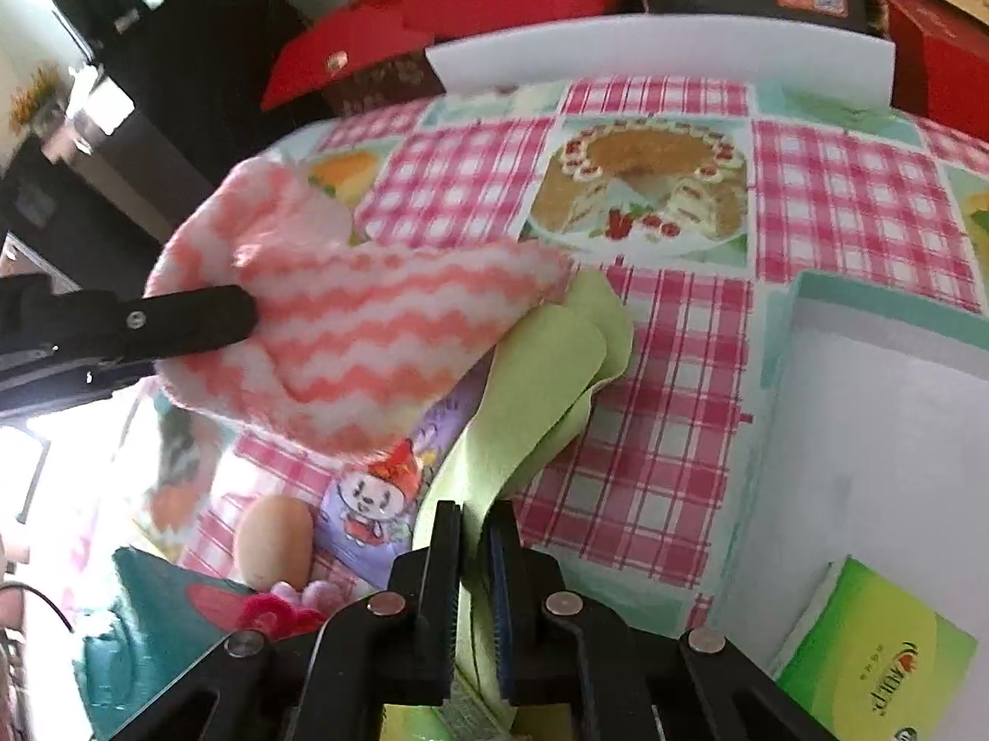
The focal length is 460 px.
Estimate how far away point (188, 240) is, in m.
0.124
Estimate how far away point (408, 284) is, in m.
0.123
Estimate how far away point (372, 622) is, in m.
0.072
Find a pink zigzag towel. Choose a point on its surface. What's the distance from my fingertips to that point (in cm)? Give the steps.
Where the fingertips would meet: at (471, 519), depth ≈ 12.9 cm
Pink zigzag towel: at (366, 335), depth ≈ 12.7 cm
Ahead = object depth - fingertip depth = 12.7 - 12.9 = -0.2 cm
Right of the fingertips ≈ -3.0 cm
Down from the fingertips ≈ -5.3 cm
Distance = √(ahead² + right² + down²) = √((-0.2)² + (-3.0)² + (-5.3)²) = 6.1 cm
